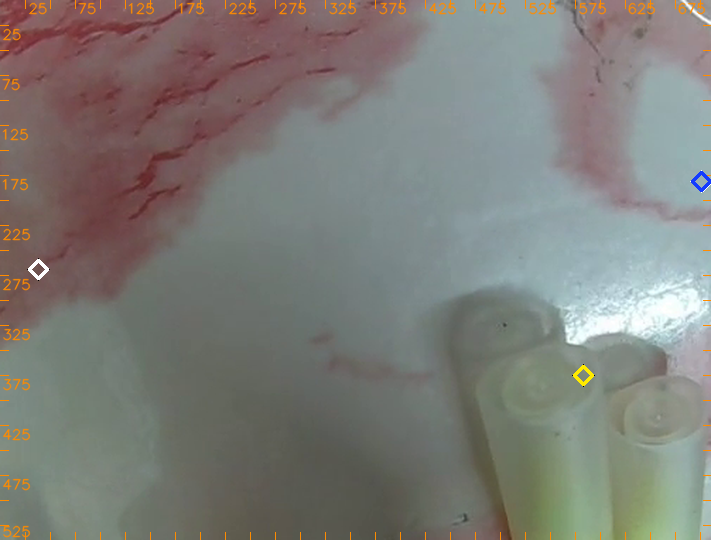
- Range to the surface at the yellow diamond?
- 2.7 in.
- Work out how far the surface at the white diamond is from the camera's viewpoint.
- 2.5 in.
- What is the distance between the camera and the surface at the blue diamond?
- 2.6 in.
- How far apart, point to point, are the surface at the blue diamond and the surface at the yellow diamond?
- 1.2 in.
